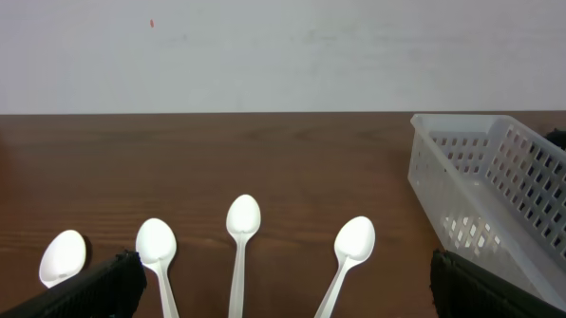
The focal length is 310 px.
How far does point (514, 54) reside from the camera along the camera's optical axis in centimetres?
56.7

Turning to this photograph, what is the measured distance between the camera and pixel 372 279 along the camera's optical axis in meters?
0.286

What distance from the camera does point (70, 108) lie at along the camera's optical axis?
0.612 metres

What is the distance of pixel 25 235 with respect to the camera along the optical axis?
1.080 ft

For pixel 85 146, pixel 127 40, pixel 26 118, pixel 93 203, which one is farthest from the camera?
pixel 26 118

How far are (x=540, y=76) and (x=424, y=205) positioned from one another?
1.492 ft

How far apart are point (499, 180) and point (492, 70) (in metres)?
0.306

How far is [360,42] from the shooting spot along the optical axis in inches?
21.39

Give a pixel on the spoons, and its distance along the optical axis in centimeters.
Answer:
(241,235), 32.1 centimeters

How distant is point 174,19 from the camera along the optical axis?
0.523 metres

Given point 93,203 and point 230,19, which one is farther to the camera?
point 230,19

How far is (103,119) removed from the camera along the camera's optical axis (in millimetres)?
595

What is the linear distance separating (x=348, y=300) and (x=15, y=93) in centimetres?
70.7

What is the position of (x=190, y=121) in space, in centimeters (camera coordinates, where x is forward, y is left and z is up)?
(58.5, 17.6, 7.2)

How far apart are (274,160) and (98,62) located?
15.24 inches

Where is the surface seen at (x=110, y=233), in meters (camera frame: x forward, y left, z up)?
(0.334, 0.188, -0.081)

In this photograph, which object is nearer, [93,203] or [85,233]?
[85,233]

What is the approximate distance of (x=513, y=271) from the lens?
207 mm
